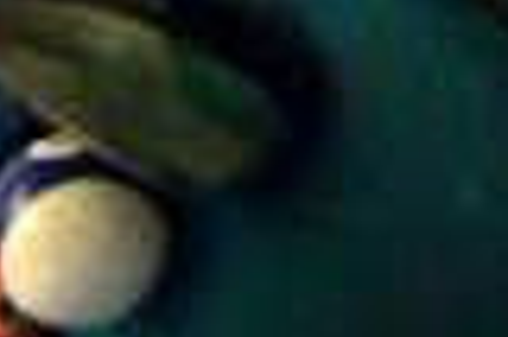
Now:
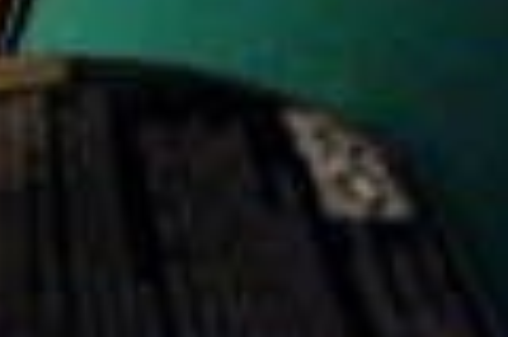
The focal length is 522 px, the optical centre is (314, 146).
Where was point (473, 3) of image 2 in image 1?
out of view
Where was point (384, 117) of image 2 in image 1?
out of view
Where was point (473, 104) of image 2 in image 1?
out of view
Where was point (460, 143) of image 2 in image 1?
out of view
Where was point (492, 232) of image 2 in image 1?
out of view
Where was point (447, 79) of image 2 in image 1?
out of view
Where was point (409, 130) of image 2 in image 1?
out of view
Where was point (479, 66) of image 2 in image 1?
out of view
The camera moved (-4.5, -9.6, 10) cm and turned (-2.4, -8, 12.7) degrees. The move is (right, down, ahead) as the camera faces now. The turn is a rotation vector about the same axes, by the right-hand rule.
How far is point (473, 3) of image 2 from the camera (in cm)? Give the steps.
In image 1: out of view, so can't triangulate
Estimated depth ~ 11.4 cm
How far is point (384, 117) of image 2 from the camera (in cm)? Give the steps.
In image 1: out of view, so can't triangulate
Estimated depth ~ 12.9 cm
